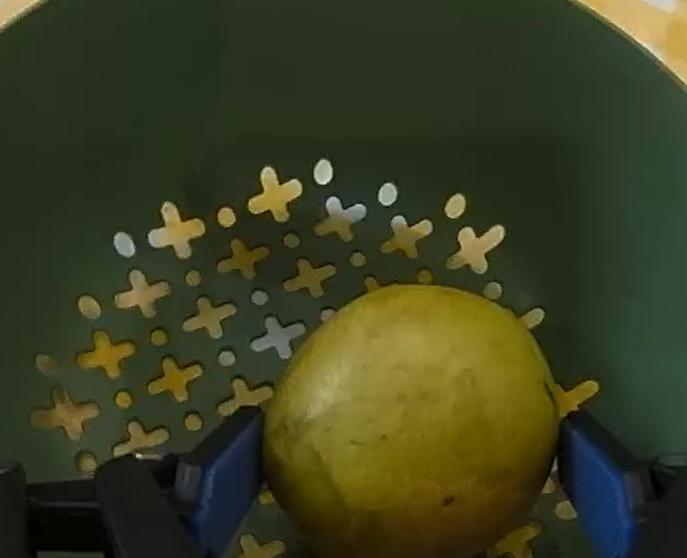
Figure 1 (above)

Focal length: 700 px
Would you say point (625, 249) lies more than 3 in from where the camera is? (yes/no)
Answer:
yes
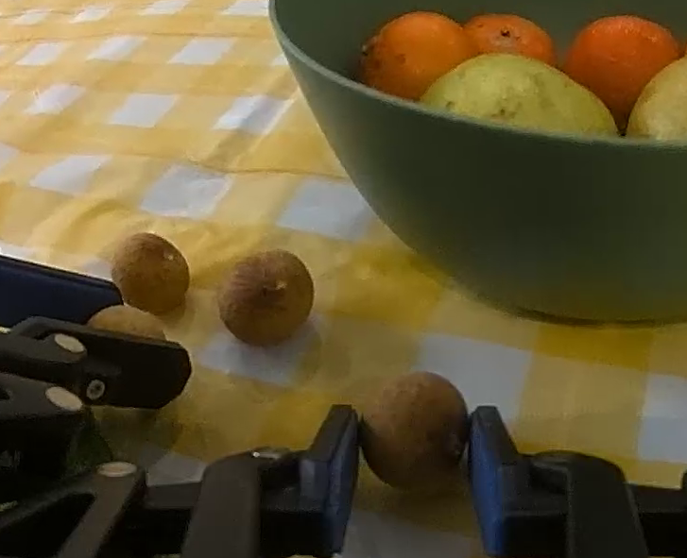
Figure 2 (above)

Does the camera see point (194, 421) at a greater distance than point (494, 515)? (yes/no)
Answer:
yes
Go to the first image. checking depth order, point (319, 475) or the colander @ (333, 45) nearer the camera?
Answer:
point (319, 475)
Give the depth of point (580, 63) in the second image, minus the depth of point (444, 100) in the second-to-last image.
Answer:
2.1 in
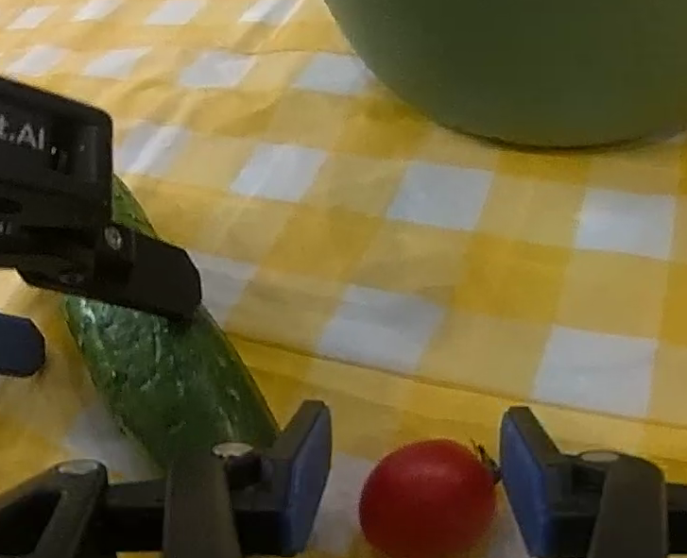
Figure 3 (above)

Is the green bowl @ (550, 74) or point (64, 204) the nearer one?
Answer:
point (64, 204)
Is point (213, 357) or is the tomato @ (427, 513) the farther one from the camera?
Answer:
point (213, 357)
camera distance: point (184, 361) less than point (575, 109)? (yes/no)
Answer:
yes
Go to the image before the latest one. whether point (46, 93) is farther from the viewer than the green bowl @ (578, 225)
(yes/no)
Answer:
yes
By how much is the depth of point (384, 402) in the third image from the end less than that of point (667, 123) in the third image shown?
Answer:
3.6 in
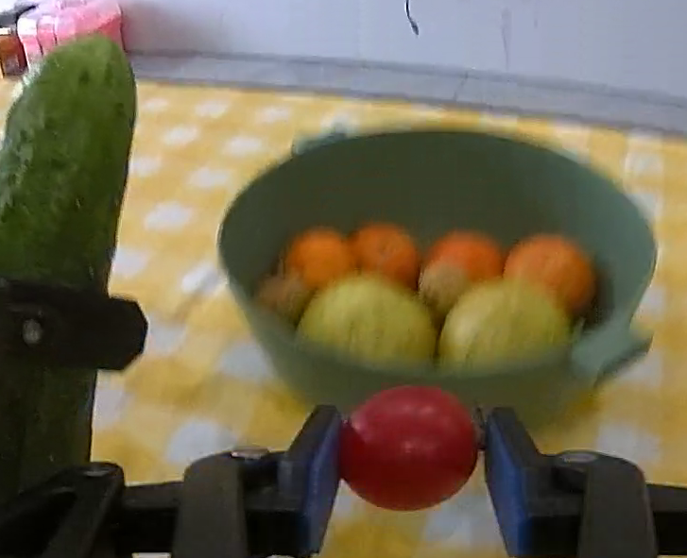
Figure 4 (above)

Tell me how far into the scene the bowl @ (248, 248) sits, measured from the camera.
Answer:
13.0 in
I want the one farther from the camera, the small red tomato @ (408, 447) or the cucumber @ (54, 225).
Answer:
the cucumber
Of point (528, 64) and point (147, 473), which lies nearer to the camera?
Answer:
point (147, 473)
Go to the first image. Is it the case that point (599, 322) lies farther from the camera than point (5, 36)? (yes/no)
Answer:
yes
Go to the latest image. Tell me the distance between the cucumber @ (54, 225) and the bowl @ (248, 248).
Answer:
6.9 in
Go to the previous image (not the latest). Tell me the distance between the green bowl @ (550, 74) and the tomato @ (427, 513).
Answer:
4.9 in
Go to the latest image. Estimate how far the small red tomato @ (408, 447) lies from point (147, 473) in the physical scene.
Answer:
8.2 in
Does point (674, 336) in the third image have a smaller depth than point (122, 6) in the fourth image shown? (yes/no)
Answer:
yes
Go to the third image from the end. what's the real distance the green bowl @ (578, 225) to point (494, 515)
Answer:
2.6 in
